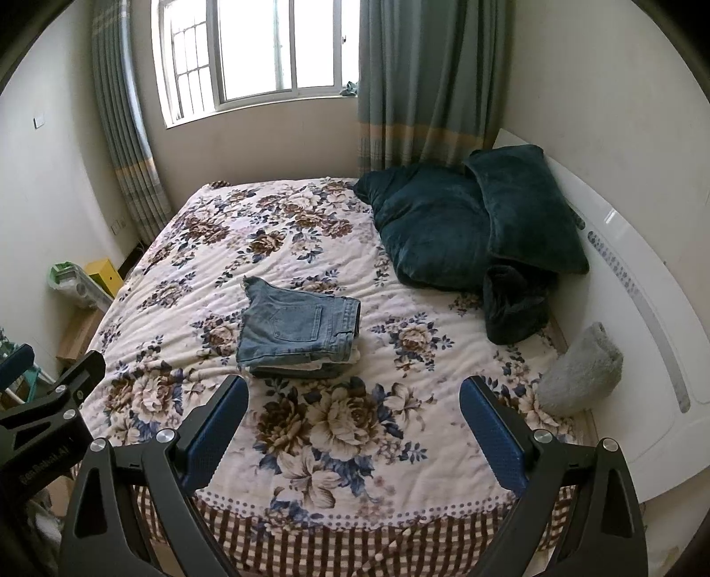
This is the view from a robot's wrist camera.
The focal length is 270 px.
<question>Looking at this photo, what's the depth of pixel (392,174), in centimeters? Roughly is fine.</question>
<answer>131 centimeters</answer>
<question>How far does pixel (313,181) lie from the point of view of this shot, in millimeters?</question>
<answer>1536 millimeters</answer>
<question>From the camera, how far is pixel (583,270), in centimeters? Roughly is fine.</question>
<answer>73 centimeters</answer>
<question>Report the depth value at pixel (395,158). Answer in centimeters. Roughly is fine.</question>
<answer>159 centimeters</answer>
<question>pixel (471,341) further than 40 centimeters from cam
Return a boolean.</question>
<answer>true</answer>
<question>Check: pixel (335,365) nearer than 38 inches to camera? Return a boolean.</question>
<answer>true</answer>
